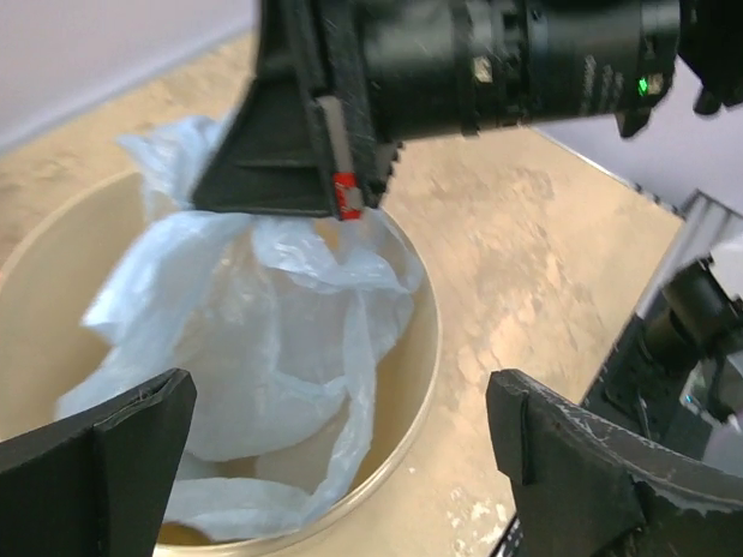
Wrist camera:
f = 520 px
**Question:** Which way should I slide the crop box to centre the bin at (x=39, y=353), left or right?
**Answer:** left

**Question:** Which direction, right or left, would you tug the bin at (x=39, y=353) to get it farther from the middle of the image?
**Answer:** left

